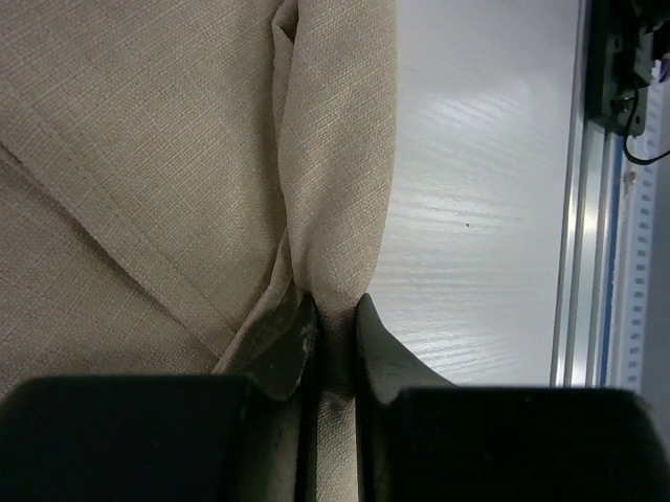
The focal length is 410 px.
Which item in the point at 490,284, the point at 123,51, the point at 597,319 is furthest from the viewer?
the point at 597,319

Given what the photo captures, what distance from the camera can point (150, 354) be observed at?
119mm

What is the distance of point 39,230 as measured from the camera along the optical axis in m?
0.103

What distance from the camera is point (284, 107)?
0.134 m

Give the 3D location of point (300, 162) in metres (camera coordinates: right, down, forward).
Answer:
(-0.012, -0.028, 0.125)

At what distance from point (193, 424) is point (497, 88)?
0.753 ft

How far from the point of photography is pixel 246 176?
0.133 metres

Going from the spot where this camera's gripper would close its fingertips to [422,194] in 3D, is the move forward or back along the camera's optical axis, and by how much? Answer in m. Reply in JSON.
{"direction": "forward", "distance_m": 0.038}

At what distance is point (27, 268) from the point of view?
103 mm

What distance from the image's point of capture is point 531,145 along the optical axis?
0.769 feet

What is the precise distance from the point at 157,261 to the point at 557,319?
24.0 centimetres

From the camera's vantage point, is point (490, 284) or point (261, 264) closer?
point (261, 264)

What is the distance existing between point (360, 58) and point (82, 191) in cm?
8.8

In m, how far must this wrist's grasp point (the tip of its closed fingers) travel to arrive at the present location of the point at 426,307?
0.060

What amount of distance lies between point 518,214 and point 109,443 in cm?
23.5

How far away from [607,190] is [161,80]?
291 millimetres

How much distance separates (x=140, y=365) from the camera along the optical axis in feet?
0.386

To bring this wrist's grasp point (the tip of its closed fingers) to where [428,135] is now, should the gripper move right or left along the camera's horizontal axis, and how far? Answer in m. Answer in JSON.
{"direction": "right", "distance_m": 0.042}

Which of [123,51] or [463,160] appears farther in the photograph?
[463,160]

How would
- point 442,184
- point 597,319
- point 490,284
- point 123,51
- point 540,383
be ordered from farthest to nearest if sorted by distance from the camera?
point 597,319, point 540,383, point 490,284, point 442,184, point 123,51

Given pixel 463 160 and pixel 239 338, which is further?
pixel 463 160

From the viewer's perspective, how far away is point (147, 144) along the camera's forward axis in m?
0.116

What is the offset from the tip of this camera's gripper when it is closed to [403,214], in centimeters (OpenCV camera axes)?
(2.9, -3.5, 3.1)

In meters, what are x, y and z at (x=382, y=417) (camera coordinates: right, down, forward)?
(0.005, 0.021, 0.053)

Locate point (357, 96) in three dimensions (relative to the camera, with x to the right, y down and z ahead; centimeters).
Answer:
(0.5, -4.8, 12.6)

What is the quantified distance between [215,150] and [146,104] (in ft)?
0.073

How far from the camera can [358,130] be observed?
12.7cm
